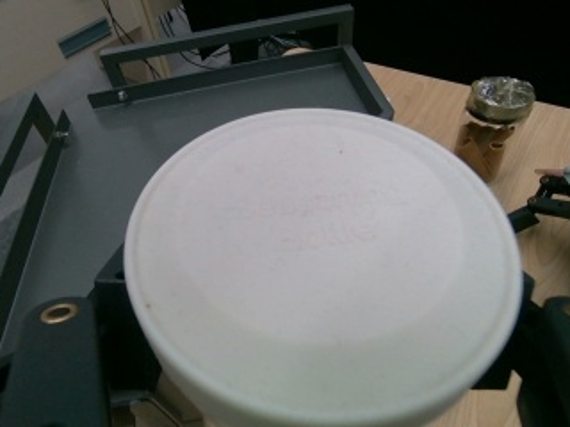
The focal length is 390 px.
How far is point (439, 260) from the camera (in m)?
0.07
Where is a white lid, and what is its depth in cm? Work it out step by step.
Pixel: (323, 265)
Edge pixels: (125, 267), (519, 267)
Apparent size = 519 - 125 = 394 px
Real size ≈ 7.2 cm
Depth = focal length · real size / apparent size = 390 · 7.2 / 394 = 7.1 cm
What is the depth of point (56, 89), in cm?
219.5
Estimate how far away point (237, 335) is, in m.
0.06
